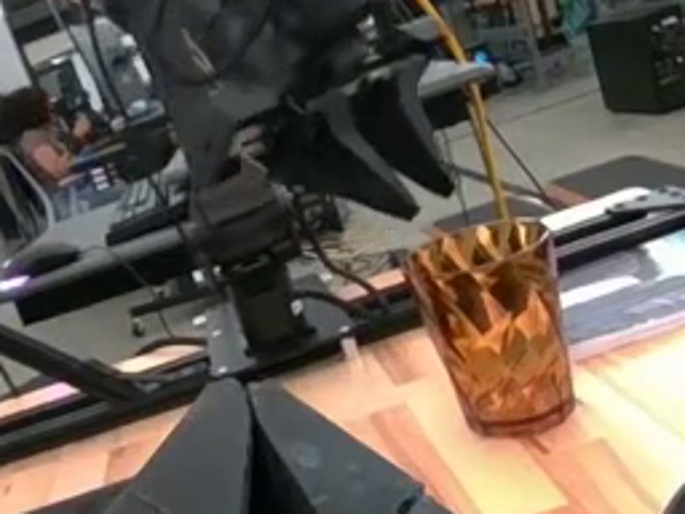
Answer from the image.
<question>From the camera, how far is point (78, 475)?</question>
<answer>Roughly 655 mm.</answer>
<question>By what amount is point (357, 156) deeper than point (180, 440)?</question>
<answer>Roughly 368 mm.</answer>
<question>If I'm looking through this camera, how far away is point (309, 41)?</question>
<answer>Roughly 457 mm.</answer>
<question>Is it the case that point (440, 172) lies farther from the camera than point (322, 394)? Yes or no?</question>
<answer>No.</answer>
<question>I want to know how far point (477, 483) is from the camera.</question>
<answer>Roughly 503 mm.</answer>
